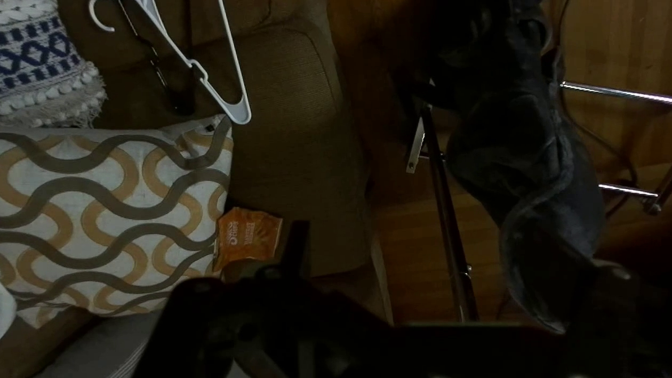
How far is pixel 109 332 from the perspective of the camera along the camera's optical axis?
2.731 ft

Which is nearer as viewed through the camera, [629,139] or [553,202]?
[553,202]

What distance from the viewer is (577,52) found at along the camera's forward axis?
1003mm

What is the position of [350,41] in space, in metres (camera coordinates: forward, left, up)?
(1.054, -0.040, 0.396)

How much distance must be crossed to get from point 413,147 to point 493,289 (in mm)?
739

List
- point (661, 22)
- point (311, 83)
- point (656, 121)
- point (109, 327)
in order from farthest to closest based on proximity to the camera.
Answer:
point (656, 121) → point (661, 22) → point (109, 327) → point (311, 83)

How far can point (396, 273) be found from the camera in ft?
4.848

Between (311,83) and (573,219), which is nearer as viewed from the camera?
(573,219)

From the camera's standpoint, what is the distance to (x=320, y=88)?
27.25 inches

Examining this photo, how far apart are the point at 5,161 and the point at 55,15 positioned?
258 mm

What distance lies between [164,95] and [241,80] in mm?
167

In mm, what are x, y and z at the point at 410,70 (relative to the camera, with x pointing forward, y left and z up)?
(1085, -206, 329)

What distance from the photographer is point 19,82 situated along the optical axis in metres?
0.631

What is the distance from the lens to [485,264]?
141.8cm

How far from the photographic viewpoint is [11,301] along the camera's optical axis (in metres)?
0.657

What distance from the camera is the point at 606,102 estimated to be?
105.5cm

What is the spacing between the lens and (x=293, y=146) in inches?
28.43

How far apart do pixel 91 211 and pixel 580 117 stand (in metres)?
1.180

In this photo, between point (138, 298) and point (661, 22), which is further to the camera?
point (661, 22)

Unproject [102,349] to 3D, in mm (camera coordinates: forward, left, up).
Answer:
(813, 483, -332)

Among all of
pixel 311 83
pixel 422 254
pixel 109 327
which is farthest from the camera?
pixel 422 254

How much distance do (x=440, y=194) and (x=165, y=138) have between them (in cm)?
48.1

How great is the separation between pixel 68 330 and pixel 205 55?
0.638m
